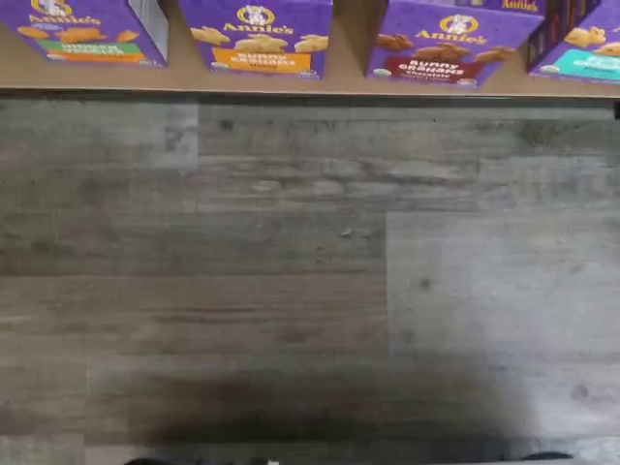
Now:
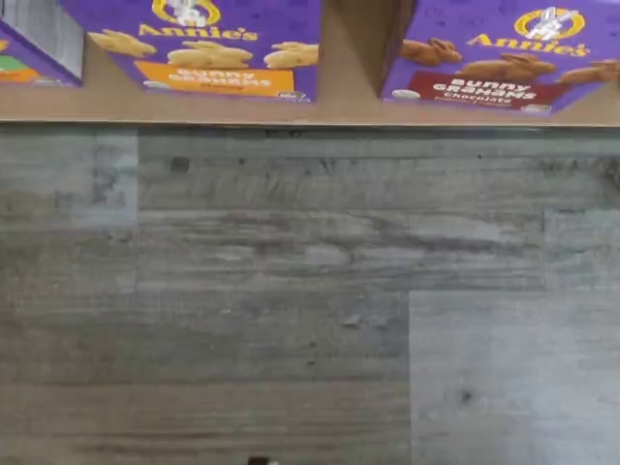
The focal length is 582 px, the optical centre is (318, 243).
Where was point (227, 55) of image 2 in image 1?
[272, 43]
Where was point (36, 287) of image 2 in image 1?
[127, 208]
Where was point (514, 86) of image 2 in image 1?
[449, 65]
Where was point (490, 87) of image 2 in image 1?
[434, 66]
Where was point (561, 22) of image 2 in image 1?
[465, 23]
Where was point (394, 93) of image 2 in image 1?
[375, 71]
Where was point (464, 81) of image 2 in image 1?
[417, 62]
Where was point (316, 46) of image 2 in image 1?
[326, 38]
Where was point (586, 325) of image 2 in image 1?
[508, 235]
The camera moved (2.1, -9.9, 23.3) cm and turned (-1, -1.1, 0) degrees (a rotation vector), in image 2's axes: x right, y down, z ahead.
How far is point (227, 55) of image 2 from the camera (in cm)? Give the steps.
Same point in image 1: (272, 43)
Lens distortion: small
Without the rotation = (272, 43) rotated by (1, 1.1, 0) degrees = (283, 32)
Disparity in x = 283 − 227 = 56 px
Pixels from centre = 283 − 318 = -35 px
Depth = (focal length × move right − pixels from centre × move ahead) ÷ disparity = (582 × 2.1 − (-35) × 23.3) ÷ 56 = (1222.2 − (-815.5)) ÷ 56 = 2037.7 ÷ 56 = 36.4 cm
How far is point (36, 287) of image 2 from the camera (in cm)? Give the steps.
Same point in image 1: (127, 208)
Lens distortion: small
Without the rotation = (127, 208) rotated by (1, 1.1, 0) degrees = (139, 198)
Disparity in x = 139 − 36 = 103 px
Pixels from centre = 139 − 318 = -179 px
Depth = (focal length × move right − pixels from centre × move ahead) ÷ disparity = (582 × 2.1 − (-179) × 23.3) ÷ 103 = (1222.2 − (-4170.7)) ÷ 103 = 5392.9 ÷ 103 = 52.4 cm
